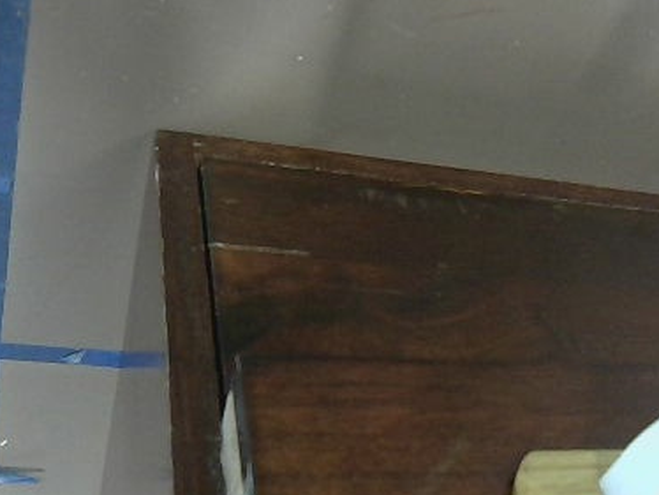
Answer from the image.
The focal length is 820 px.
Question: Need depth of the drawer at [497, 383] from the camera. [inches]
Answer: Somewhere near 8.0 in.

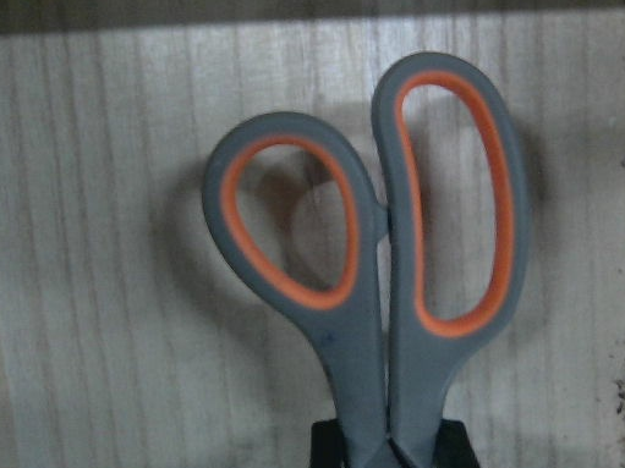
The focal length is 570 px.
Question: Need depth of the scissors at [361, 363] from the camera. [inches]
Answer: Somewhere near 5.4 in.

